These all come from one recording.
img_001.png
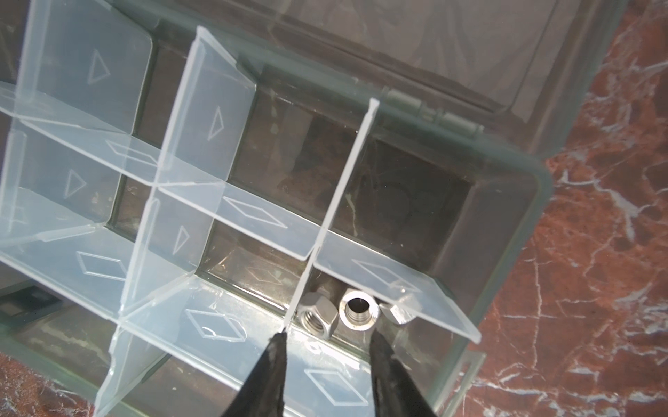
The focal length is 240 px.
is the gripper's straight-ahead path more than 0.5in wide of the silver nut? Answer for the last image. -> Yes
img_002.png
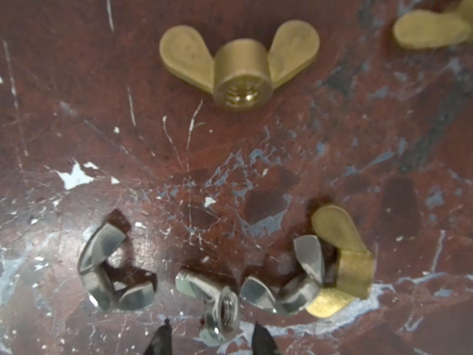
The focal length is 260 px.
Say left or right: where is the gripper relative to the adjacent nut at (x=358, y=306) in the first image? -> Left
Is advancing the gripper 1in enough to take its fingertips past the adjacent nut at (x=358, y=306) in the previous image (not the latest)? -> No
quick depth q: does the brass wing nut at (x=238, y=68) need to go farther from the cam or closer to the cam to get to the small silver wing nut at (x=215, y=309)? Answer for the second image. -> Farther
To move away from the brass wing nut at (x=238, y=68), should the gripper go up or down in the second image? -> Down
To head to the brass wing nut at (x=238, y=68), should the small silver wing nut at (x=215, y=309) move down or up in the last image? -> Up
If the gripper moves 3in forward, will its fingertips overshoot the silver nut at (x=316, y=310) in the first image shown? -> Yes
